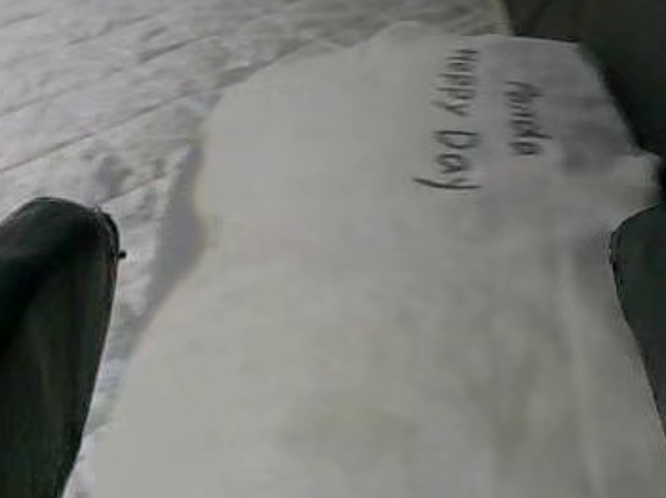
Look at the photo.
Query: which one closer to camera, the point at [73, 113] or the point at [27, 211]?
Result: the point at [27, 211]
Query: Measure how far the point at [299, 246] and the point at [27, 211] are from each other.
Result: 28.6 centimetres
Query: Guess how far the point at [56, 405] is from the lens.
Result: 8.3 centimetres
Query: Is the separation between the point at [299, 246] and the camera under 18 centimetres? (Y/N)
Result: N
Query: Compute the depth of the point at [333, 38] in camera coordinates.
Result: 84.7 centimetres
Query: Along the optical axis, what's the offset from the point at [457, 436] to the point at [255, 219]?
Result: 10.3 centimetres
Query: I'm wondering how far the point at [333, 38] is from the point at [255, 219].
Result: 49.9 centimetres
